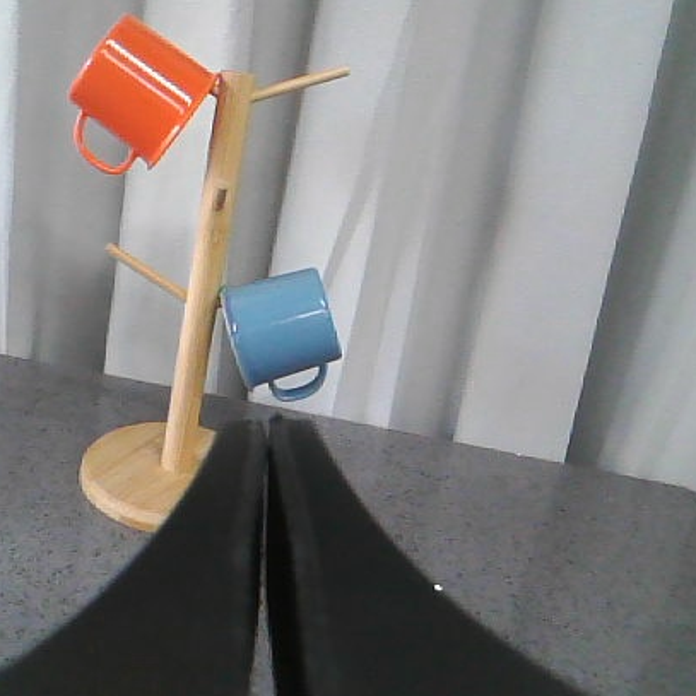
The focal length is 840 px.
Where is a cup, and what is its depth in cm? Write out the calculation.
Location: (277, 318)
Opposite edges: (233, 351), (332, 324)
Size in the image = √((332 - 233)² + (351 - 324)²) = 103 px
Actual size ≈ 6.7 cm
Depth = focal length × actual size / size in the image = 840 × 6.7 / 103 = 54.6 cm
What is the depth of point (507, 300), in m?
0.692
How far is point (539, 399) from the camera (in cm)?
71.3
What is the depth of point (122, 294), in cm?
74.4
